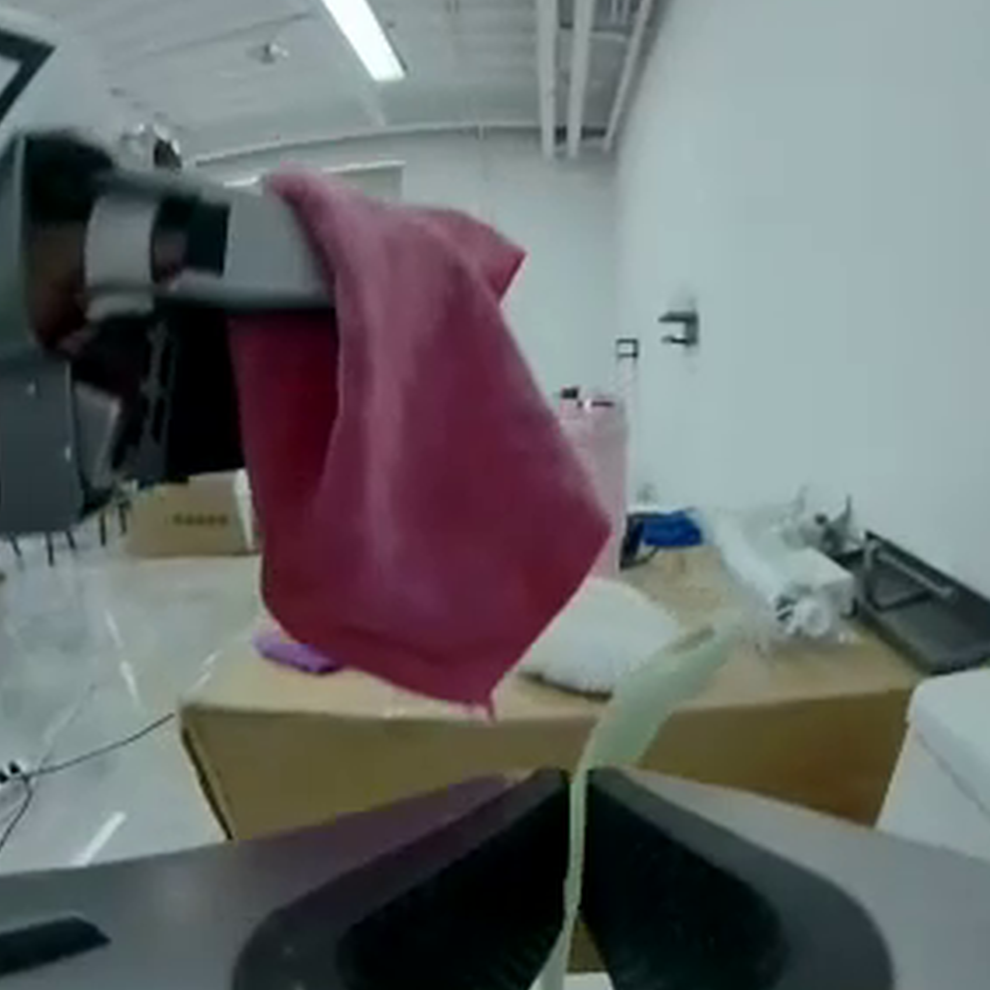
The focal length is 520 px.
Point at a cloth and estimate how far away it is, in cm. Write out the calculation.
Pixel: (432, 515)
Opposite edges: (245, 457), (554, 416)
Apparent span = √((554 − 245)² + (457 − 416)²) = 312 px
True span ≈ 9.3 cm
Distance = focal length × true span ÷ apparent span = 520 × 9.3 ÷ 312 = 15.5 cm
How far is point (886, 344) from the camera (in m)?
0.634
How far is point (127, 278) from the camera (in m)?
0.107
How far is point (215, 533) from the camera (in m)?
2.458
